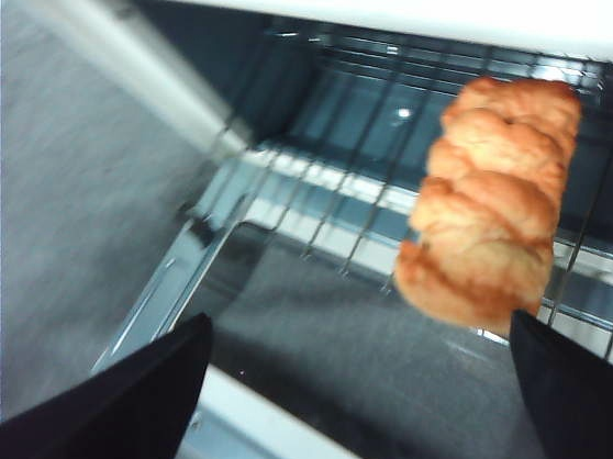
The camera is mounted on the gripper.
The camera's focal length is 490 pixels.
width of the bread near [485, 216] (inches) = 2
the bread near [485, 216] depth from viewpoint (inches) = 7
